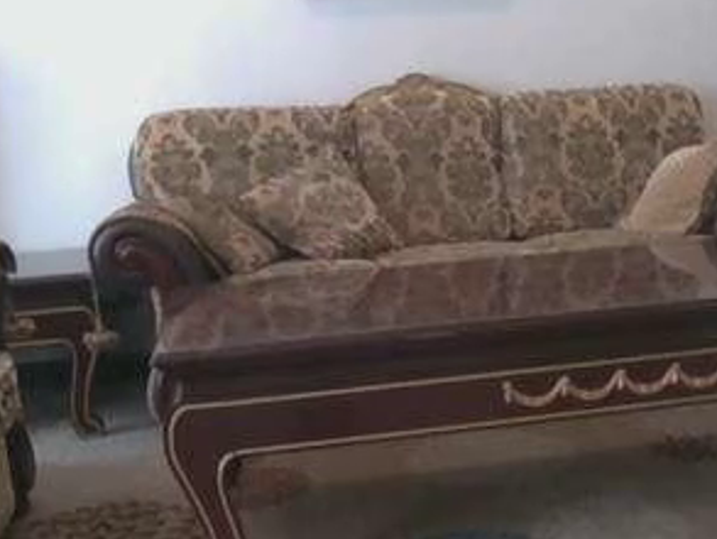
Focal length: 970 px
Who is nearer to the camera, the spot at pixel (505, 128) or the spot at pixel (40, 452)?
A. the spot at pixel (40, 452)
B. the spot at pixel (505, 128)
A
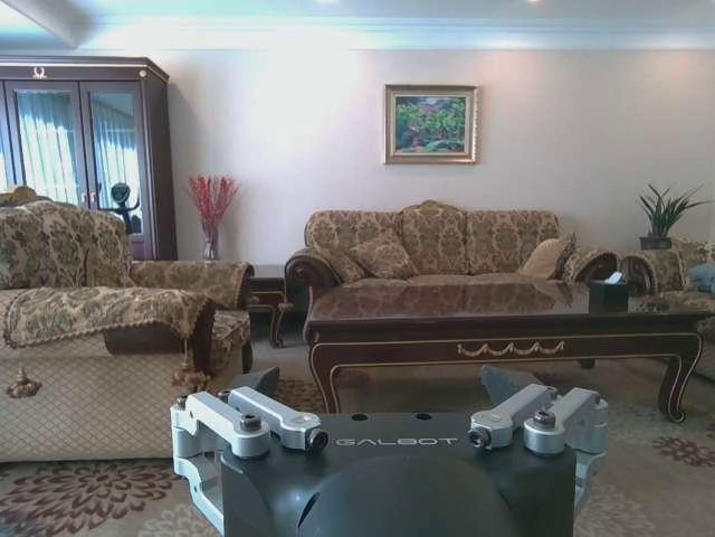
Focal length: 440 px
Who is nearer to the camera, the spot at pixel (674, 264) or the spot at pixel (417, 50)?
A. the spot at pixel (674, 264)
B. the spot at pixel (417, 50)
A
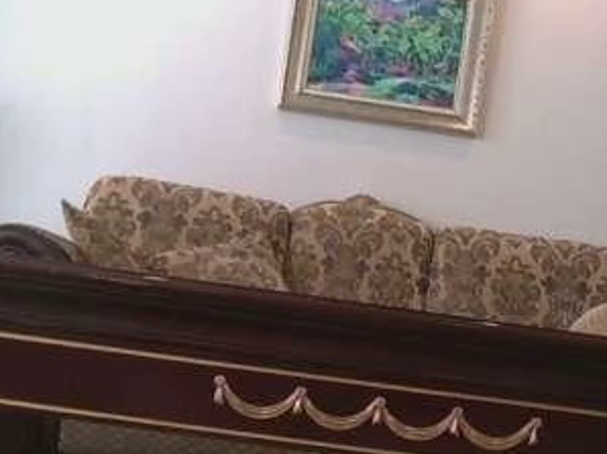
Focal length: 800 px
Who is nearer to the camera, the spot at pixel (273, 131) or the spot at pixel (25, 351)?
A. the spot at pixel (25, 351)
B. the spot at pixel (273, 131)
A
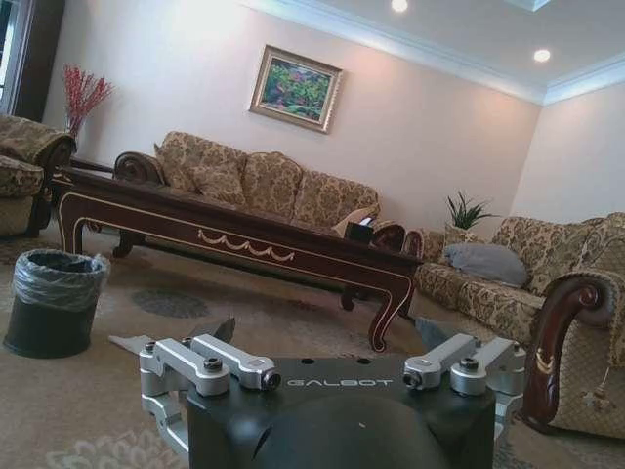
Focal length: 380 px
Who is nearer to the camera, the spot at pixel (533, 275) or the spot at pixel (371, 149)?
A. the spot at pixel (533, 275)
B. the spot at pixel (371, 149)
A
